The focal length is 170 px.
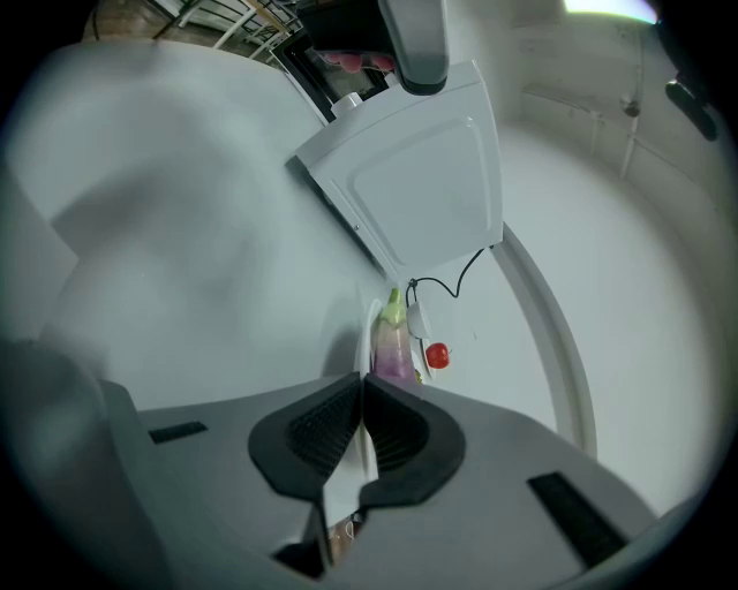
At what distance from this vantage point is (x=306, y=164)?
182 mm

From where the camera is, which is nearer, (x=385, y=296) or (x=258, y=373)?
(x=258, y=373)

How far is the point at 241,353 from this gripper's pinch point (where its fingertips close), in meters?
0.069

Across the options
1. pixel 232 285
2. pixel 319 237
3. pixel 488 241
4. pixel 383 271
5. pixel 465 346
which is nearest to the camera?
pixel 232 285

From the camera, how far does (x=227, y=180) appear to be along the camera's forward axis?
0.098 metres

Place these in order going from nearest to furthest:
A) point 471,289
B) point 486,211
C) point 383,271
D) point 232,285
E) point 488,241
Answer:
point 232,285 → point 486,211 → point 488,241 → point 383,271 → point 471,289

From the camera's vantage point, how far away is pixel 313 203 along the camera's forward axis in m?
0.211

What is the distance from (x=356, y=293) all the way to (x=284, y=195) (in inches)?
5.90

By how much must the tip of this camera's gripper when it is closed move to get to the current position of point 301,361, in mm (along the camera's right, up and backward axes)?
(-40, 1, -11)

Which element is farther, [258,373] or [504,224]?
[504,224]

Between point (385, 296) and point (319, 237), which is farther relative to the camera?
point (385, 296)

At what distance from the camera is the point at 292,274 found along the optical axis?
0.457 ft

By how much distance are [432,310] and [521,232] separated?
0.836 metres

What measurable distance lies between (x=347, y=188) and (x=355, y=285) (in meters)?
0.132

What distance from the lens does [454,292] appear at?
1.149m

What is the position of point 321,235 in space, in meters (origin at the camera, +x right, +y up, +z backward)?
(-0.056, 0.067, -0.204)

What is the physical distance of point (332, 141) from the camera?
162 millimetres

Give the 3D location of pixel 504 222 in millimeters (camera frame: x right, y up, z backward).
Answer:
(1000, 489, -1028)

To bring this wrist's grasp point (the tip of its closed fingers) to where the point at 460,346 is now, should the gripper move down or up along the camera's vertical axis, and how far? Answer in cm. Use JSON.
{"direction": "down", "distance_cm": 29.6}

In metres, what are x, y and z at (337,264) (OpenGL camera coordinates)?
(-0.037, 0.032, -0.217)

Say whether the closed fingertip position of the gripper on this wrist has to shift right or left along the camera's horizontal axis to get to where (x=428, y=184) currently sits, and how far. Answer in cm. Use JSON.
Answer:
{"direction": "right", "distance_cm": 9.0}

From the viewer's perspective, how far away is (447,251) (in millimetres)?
305

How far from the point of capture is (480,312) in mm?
1002

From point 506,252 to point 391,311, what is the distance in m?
1.373

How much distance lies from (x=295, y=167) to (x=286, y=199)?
8.0 centimetres

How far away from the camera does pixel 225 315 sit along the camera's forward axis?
80 millimetres

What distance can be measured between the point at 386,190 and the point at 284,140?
16.5 centimetres
